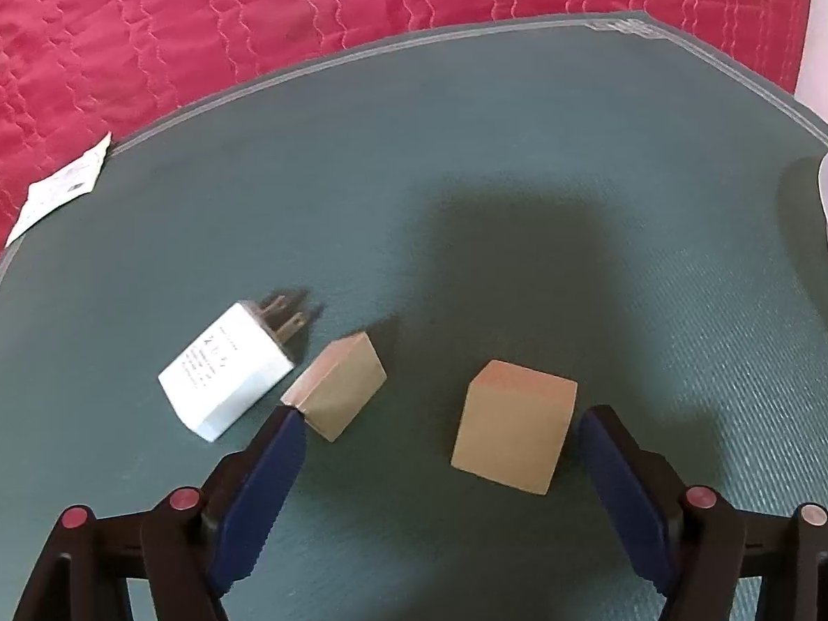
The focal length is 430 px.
Planning a pinch grasp on the pale wooden cube at x=514, y=421: how wide is it? Answer: 2.9 cm.
What depth does the camera see the pale wooden cube at x=514, y=421 at? Answer: 11.2 cm.
